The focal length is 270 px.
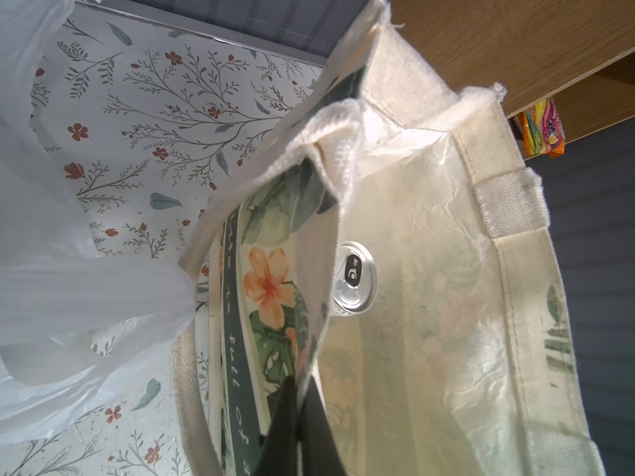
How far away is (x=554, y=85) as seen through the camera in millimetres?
293

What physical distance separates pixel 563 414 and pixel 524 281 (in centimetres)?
7.1

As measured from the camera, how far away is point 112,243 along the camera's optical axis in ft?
0.810

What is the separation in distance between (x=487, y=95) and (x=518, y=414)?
184mm

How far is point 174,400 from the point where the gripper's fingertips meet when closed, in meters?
0.224

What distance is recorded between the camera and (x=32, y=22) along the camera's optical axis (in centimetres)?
24.8

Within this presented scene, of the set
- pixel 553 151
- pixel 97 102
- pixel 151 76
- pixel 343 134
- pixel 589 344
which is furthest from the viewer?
pixel 589 344

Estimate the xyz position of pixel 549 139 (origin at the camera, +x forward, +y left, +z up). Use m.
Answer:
(0.453, -0.364, 0.146)

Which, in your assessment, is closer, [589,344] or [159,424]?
[159,424]

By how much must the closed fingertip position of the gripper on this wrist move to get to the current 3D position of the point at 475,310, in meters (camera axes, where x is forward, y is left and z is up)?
(0.104, -0.119, 0.003)

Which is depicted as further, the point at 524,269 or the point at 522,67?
the point at 522,67

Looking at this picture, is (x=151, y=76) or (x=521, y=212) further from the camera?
(x=151, y=76)

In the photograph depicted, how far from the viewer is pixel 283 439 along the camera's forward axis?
0.215 ft

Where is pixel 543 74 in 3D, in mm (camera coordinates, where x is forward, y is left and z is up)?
(297, -233, 159)

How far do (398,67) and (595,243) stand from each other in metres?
0.649

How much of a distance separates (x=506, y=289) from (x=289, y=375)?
0.563 ft

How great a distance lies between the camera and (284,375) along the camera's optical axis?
0.090 meters

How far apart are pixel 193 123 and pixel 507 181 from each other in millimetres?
325

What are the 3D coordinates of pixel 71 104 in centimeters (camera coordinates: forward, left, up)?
(25.2, 25.0, 12.7)

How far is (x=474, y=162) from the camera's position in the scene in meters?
0.187

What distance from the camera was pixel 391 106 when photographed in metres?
0.146

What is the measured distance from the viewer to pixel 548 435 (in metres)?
0.162

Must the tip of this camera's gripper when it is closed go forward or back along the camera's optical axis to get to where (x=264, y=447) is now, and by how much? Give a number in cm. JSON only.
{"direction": "back", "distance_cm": 2.9}

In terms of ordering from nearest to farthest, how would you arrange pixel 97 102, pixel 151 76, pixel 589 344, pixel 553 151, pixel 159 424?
pixel 159 424 < pixel 97 102 < pixel 151 76 < pixel 553 151 < pixel 589 344

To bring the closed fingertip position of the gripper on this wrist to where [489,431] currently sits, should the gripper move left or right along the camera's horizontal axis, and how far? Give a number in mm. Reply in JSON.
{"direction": "right", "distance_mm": 114}

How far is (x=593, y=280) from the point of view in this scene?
0.559 meters
